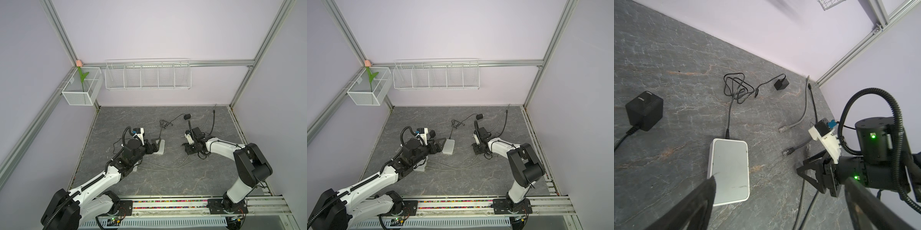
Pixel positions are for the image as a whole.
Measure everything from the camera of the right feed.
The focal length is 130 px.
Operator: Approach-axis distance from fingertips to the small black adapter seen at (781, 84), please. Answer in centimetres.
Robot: About 40.9 centimetres.
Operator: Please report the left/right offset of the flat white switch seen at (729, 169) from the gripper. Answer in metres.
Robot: Left 0.083 metres.
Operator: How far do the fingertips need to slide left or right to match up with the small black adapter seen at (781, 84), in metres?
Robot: Right 0.025 metres.
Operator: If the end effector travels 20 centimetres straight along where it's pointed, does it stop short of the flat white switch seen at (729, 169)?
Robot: No.
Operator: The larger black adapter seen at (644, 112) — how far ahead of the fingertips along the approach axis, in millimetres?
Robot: About 102 millimetres.
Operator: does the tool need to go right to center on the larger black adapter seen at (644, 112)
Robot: No.
